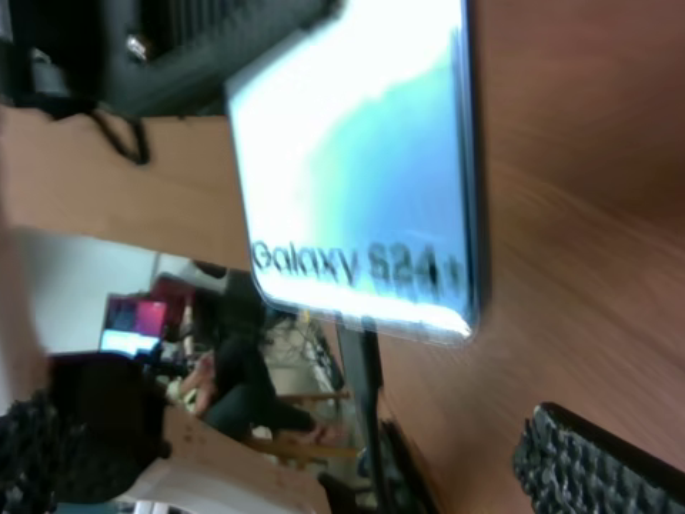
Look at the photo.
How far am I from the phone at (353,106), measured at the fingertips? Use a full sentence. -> The distance from the fingertips to the phone at (353,106) is 71 mm.
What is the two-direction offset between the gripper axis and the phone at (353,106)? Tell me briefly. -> Go 11 mm to the right and 58 mm up.
